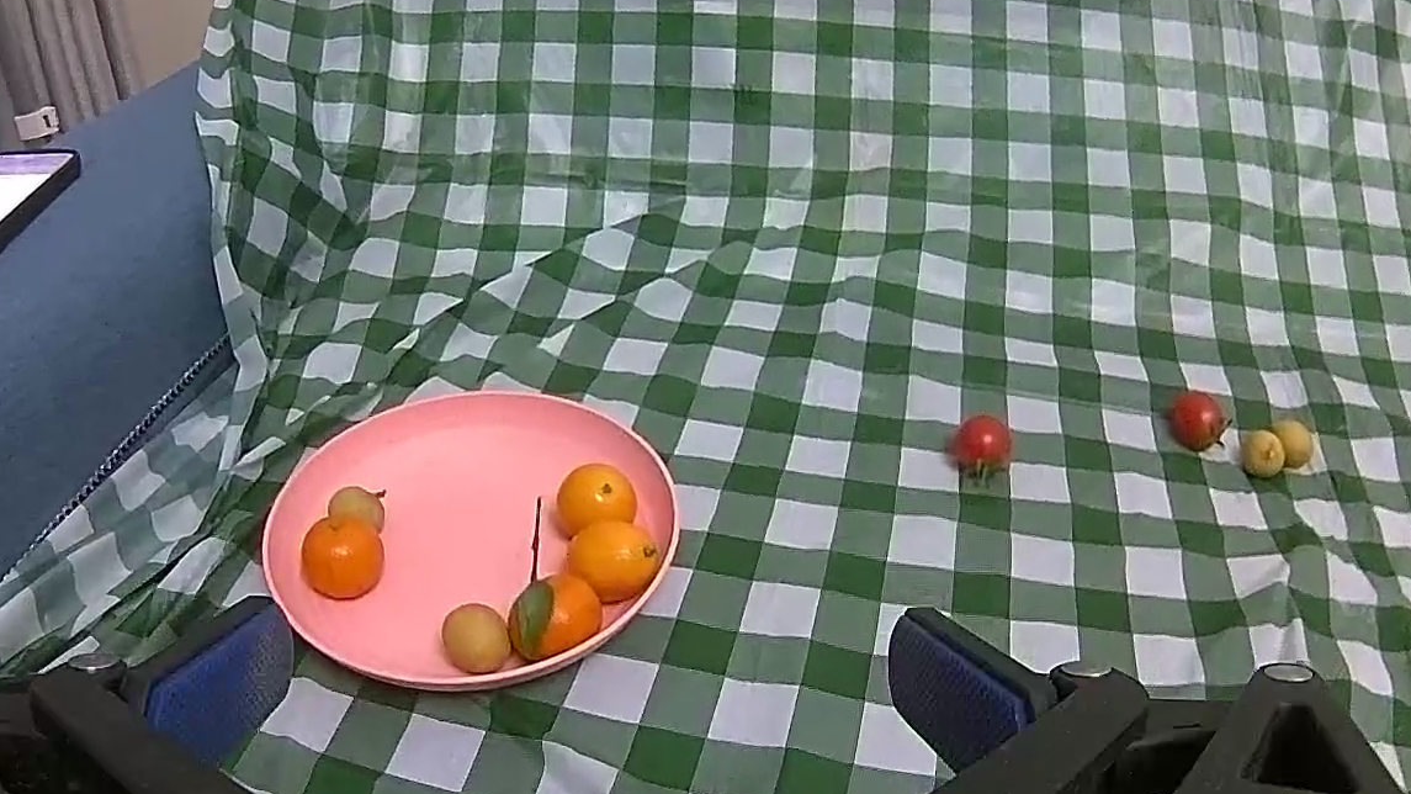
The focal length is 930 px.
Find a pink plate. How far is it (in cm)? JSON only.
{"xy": [461, 465], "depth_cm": 49.1}
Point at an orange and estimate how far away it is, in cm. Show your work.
Position in the image: (338, 549)
Edge pixels: (341, 518), (341, 598)
Apparent size = 598 - 518 = 80 px
Physical size ≈ 3.8 cm
Depth = focal length × physical size / apparent size = 930 × 3.8 / 80 = 44.2 cm
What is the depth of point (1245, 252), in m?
0.542
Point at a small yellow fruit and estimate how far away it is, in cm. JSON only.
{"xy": [1262, 454], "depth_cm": 43.1}
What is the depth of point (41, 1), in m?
0.876
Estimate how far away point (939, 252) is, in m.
0.606
